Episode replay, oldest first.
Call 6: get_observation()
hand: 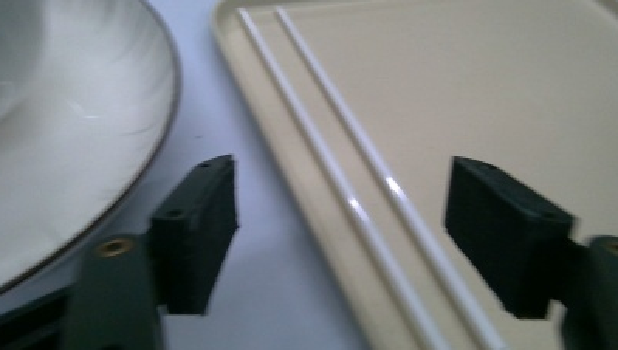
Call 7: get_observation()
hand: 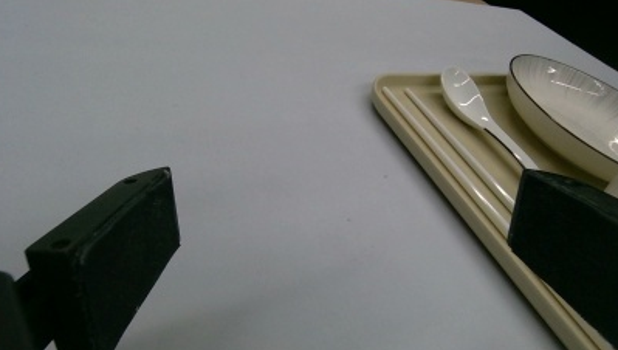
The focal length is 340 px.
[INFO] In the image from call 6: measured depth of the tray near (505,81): 9.0 in
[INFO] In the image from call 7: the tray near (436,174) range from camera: 8.2 in
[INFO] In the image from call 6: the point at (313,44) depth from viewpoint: 8.1 in
